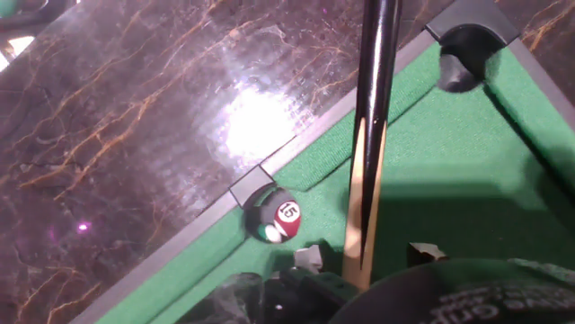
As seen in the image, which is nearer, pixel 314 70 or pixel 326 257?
pixel 326 257

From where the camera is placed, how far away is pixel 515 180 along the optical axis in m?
0.245

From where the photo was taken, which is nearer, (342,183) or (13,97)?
(342,183)

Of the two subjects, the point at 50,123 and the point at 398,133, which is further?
the point at 50,123

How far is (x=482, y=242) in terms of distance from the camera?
246 millimetres

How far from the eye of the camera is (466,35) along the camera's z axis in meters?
0.239

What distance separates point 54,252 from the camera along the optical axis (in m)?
0.308

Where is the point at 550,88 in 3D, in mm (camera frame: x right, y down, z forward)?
(143, -42, 227)

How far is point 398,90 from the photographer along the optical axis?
0.229 metres

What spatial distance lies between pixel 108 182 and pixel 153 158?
0.125 feet

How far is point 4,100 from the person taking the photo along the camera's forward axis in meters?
0.310

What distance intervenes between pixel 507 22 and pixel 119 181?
0.911ft

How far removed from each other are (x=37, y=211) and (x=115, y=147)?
77 millimetres

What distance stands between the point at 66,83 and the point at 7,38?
0.056m

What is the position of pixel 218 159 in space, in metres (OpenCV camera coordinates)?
(-0.056, -0.004, 0.306)

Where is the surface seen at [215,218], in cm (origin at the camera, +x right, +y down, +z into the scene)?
(-4.4, 3.0, 23.1)

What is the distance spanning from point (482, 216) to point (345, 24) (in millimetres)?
165

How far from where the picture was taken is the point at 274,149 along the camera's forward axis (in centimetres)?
30.5

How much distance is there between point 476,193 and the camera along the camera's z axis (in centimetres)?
24.5

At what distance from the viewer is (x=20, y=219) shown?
0.309m

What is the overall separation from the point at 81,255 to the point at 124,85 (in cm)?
13.1
